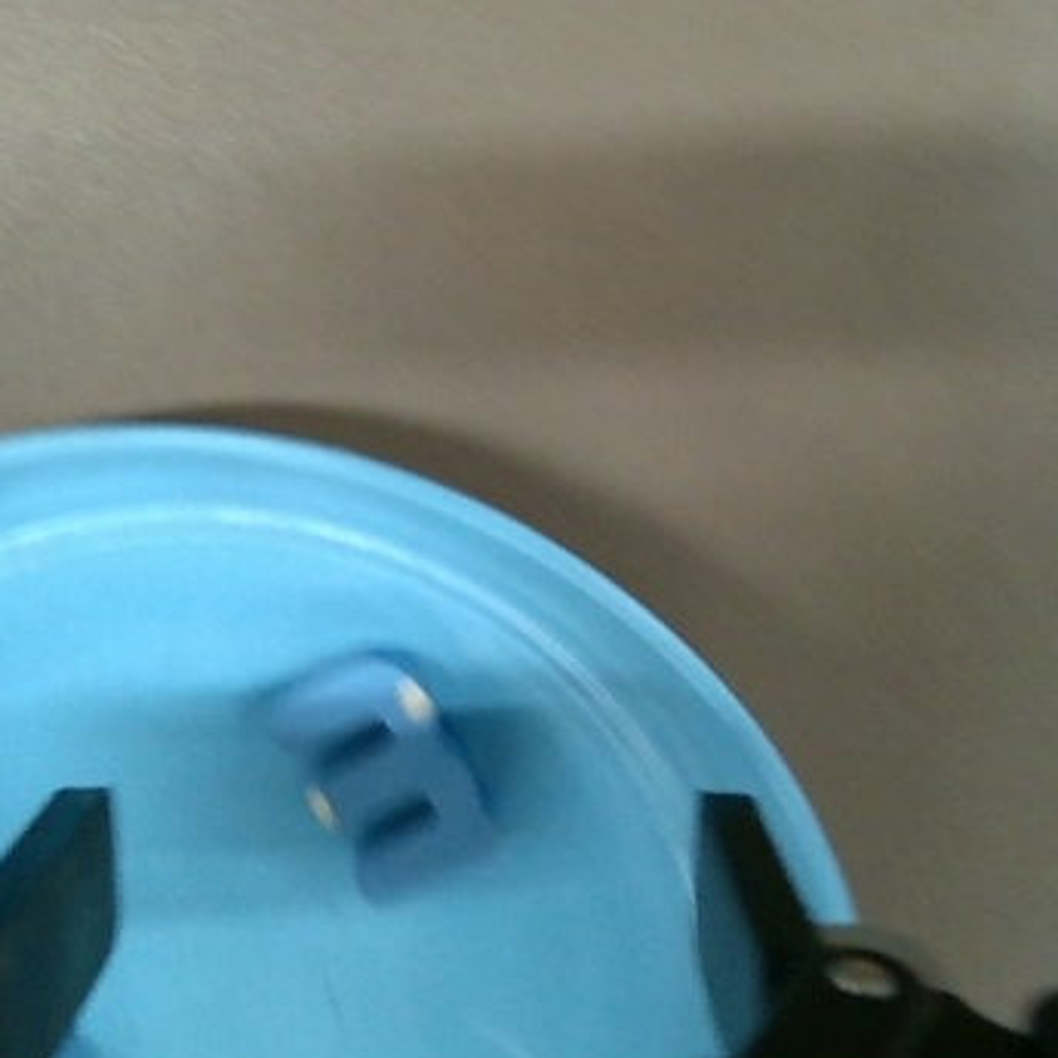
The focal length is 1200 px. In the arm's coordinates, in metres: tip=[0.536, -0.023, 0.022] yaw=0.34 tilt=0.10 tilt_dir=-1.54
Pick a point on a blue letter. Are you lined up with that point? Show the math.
Blue letter: at (376, 776)
Going straight down, the gripper lands at: (411, 820)
Gap right in the picture ~ -0.005 m
Gap up in the picture ~ 0.007 m
Picture right, in the arm's axes = (cos(yaw), sin(yaw)) = (cos(0.34), sin(0.34)) = (0.943, 0.333)
Picture up, in the arm's axes = (-sin(yaw), cos(yaw)) = (-0.333, 0.943)
Move = gap right * picture right + gap up * picture up = -0.005 * (0.943, 0.333) + 0.007 * (-0.333, 0.943) = (-0.007, 0.005) m
Goal = tip + move = (0.536, -0.023) + (-0.007, 0.005) = (0.529, -0.018) m
Length of the move = sqrt((-0.007)**2 + 0.005**2) = 0.009 m
Lined up (within 0.02 m)? 0.009 < 0.02, so yes
